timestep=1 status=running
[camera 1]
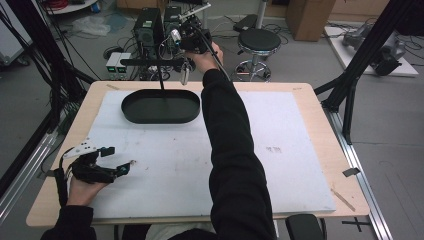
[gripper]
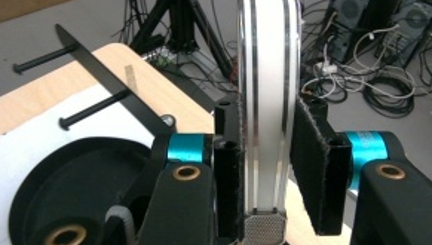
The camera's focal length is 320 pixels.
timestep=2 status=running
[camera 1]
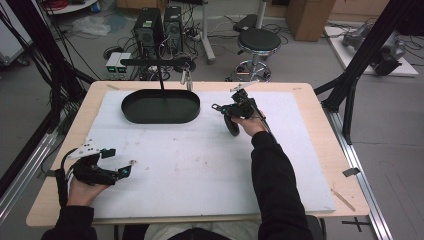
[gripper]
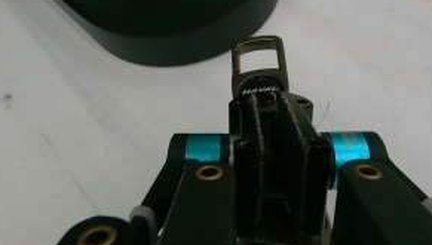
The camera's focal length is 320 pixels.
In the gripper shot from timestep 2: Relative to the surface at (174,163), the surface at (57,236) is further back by 0.085 m.
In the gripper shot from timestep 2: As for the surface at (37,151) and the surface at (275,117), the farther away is the surface at (37,151).
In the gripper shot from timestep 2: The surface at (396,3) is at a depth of 0.211 m.
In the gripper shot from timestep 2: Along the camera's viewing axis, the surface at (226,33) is 0.196 m out.
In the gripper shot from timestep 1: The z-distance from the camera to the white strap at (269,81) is 0.093 m.
